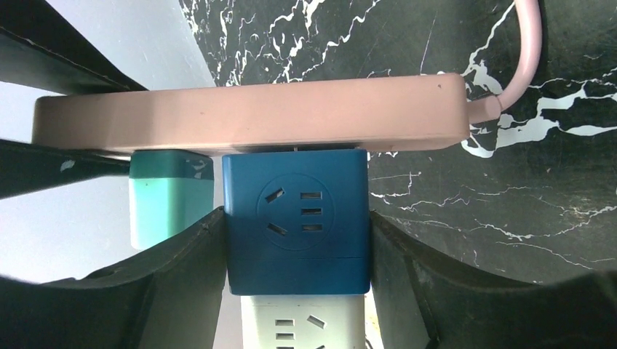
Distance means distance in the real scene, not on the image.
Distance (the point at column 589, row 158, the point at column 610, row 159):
7 mm
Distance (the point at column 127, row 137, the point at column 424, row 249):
131 mm
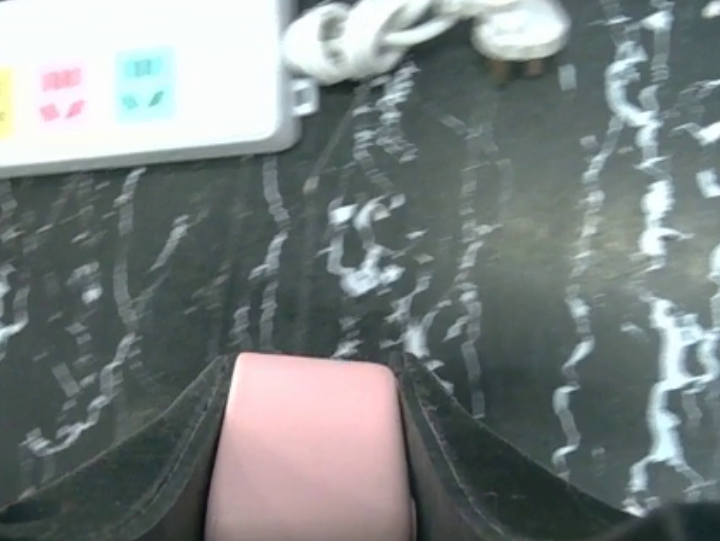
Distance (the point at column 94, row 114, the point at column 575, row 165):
208 mm
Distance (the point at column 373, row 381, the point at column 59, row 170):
282 mm
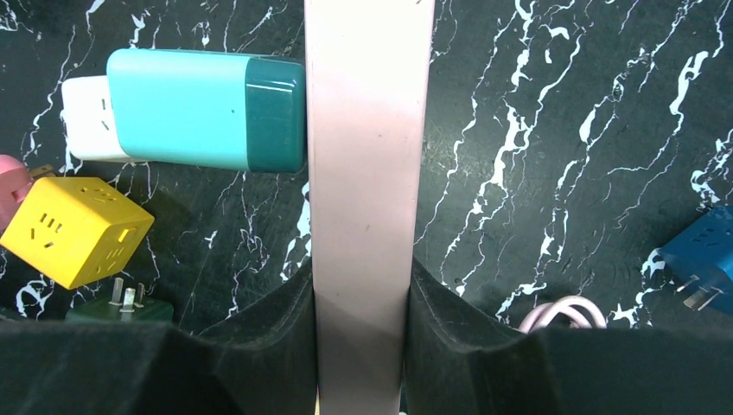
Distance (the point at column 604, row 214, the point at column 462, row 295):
134 mm
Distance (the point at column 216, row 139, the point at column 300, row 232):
232 mm
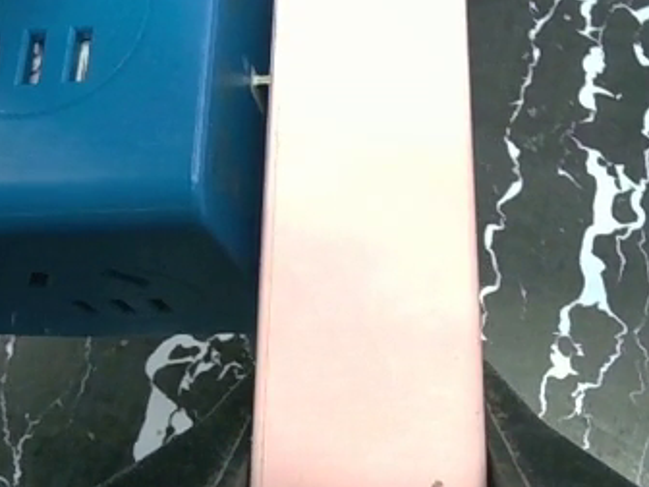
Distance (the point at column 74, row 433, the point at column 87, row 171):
208 mm
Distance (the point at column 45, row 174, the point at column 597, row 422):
225 mm
